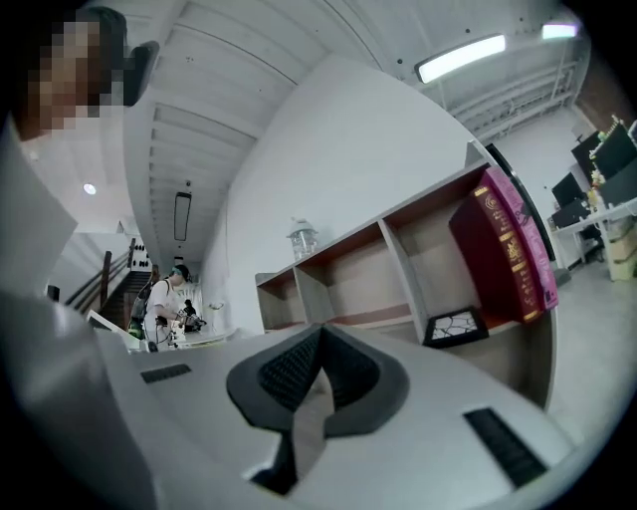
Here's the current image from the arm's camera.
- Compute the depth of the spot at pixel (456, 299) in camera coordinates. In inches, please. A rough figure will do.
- 11 in.
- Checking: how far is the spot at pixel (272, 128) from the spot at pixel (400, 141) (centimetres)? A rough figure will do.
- 122 cm.
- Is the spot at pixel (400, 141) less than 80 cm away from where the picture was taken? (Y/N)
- Y.
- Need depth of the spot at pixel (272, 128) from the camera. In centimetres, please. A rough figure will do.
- 107 cm.
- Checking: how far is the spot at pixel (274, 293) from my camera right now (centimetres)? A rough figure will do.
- 70 cm.
